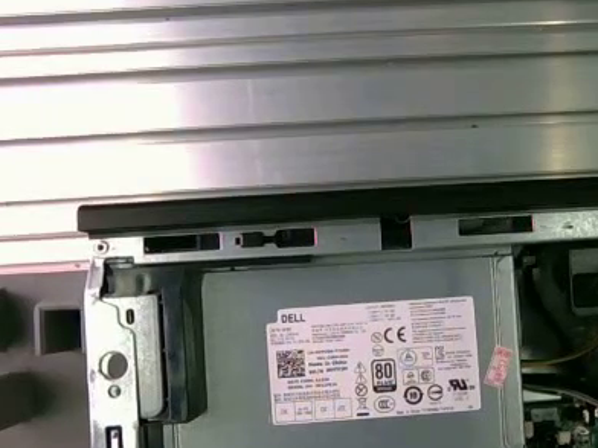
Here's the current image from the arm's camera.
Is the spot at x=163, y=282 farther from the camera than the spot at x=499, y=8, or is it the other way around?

the spot at x=499, y=8

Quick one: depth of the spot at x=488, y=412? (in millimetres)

about 213 mm

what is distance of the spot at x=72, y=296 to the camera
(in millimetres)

about 385 mm

